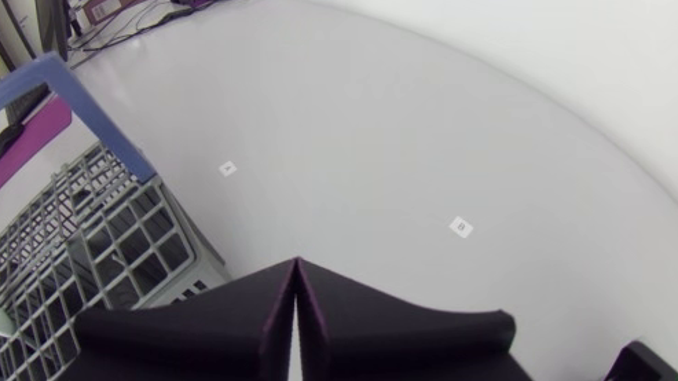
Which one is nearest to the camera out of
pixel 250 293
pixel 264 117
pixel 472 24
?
pixel 250 293

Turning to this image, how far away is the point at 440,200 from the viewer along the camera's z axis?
0.270m

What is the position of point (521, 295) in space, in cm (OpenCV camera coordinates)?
(14.8, 8.3, 21.0)

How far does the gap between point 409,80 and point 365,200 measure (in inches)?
7.80

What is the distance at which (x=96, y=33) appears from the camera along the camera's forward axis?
2.661 ft

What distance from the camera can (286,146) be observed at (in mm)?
325

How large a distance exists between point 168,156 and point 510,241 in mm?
375

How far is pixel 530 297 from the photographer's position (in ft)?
0.681

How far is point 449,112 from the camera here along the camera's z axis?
0.341 m

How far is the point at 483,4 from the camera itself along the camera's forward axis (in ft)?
1.167

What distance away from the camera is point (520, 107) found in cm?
34.2

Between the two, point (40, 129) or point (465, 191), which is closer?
point (465, 191)

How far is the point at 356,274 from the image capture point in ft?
0.772

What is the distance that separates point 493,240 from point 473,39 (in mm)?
327

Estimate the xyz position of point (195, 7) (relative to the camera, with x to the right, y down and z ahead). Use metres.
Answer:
(-0.382, -0.512, 0.694)

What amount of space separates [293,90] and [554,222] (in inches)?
13.41

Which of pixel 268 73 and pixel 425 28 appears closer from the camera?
pixel 268 73

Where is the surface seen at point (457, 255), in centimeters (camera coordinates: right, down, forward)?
(9.6, 5.2, 23.7)

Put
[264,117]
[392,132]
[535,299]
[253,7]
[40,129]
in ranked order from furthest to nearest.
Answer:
[253,7] → [40,129] → [264,117] → [392,132] → [535,299]

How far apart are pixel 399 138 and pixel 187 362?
30.8cm

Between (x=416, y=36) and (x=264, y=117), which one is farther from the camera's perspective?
(x=416, y=36)

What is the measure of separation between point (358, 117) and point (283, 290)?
11.53 inches

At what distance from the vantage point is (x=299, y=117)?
1.158 ft
